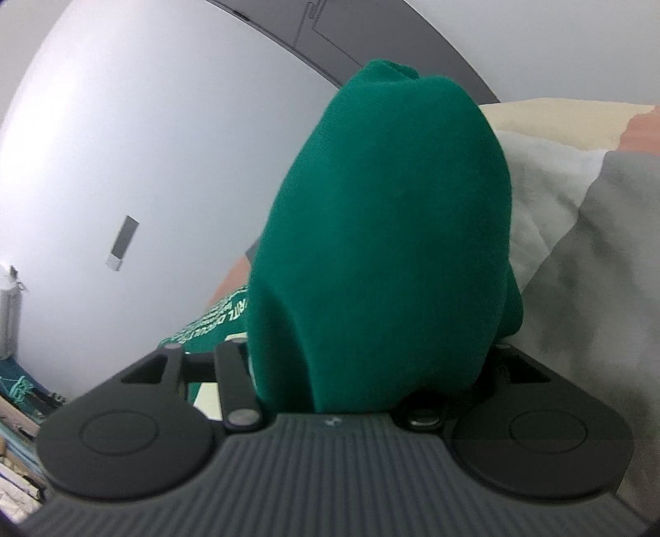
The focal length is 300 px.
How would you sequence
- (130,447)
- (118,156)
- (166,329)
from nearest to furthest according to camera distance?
1. (130,447)
2. (118,156)
3. (166,329)

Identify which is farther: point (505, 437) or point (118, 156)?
point (118, 156)

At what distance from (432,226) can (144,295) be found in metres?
2.00

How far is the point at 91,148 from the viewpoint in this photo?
4.294 ft

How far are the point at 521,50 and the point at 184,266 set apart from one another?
6.127 feet

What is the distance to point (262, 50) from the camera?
1.41 m

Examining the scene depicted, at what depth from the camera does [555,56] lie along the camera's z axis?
469 millimetres

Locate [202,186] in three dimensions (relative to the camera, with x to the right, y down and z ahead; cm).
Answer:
(-73.6, -40.8, 156.8)

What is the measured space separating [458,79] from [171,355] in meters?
1.10

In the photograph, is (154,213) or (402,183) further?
(154,213)

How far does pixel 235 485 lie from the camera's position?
3.7 cm

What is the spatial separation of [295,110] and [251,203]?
58.7cm

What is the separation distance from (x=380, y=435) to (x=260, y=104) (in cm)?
176.6

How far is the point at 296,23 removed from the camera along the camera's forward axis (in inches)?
43.08

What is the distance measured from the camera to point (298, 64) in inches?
58.54

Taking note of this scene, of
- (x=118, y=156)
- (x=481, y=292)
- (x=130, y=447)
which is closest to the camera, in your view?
(x=130, y=447)

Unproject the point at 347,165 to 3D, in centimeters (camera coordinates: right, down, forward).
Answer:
(0.3, -1.9, 5.8)

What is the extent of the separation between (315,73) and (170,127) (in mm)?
880

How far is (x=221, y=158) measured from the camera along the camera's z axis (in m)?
1.55

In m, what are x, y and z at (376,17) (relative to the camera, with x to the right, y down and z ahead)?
(0.142, -0.813, 0.780)

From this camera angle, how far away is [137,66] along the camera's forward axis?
1.25 m

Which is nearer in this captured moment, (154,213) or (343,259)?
(343,259)

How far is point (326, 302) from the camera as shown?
60 mm
